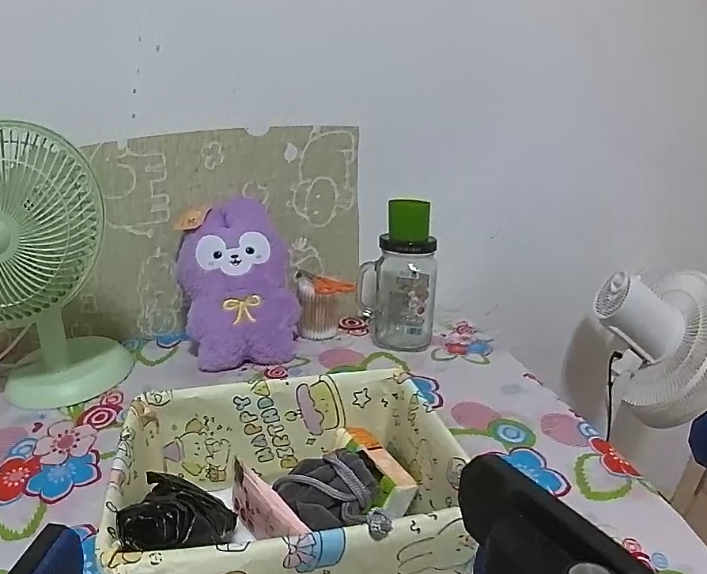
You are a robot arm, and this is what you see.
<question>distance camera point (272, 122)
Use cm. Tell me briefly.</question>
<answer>Point (272, 122) sits about 63.7 centimeters away.</answer>
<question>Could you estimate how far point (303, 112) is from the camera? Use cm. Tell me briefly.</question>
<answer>Roughly 64.5 centimeters.</answer>
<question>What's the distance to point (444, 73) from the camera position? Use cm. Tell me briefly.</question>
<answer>68.4 centimeters, roughly.</answer>
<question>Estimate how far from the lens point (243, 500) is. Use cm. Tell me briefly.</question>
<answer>Close to 27.3 centimeters.</answer>
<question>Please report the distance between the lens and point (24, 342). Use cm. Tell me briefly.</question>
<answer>Estimated at 59.1 centimeters.</answer>
